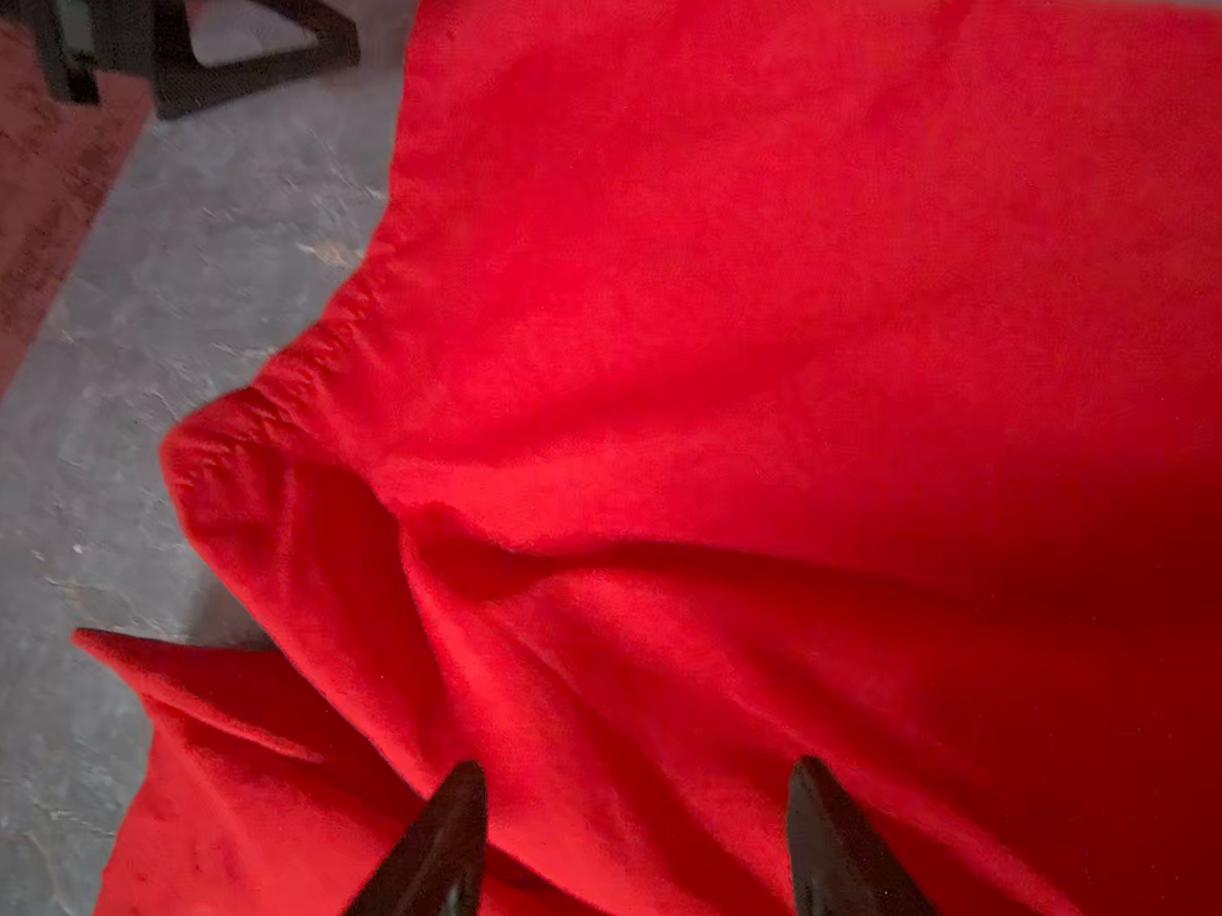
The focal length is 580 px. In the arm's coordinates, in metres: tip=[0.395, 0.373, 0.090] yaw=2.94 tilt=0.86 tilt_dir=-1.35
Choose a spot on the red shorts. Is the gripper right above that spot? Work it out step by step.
Red shorts: pixel (1156, 677)
Going straight down, the gripper lands at: (718, 746)
Offset right in the picture ≈ 0.091 m
Offset up in the picture ≈ 0.015 m
Picture right, in the arm's axes = (cos(yaw), sin(yaw)) = (cos(2.94), sin(2.94)) = (-0.980, 0.200)
Picture up, in the arm's axes = (-sin(yaw), cos(yaw)) = (-0.200, -0.980)
Move = offset right · picture right + offset up · picture up = 0.091 · (-0.980, 0.200) + 0.015 · (-0.200, -0.980) = (-0.092, 0.004) m
New position = tip + move = (0.395, 0.373) + (-0.092, 0.004) = (0.303, 0.377) m
Distance to move = √((-0.092)² + 0.004²) = 0.092 m
Lined up (within 0.02 m)? 0.092 ≥ 0.02, so no
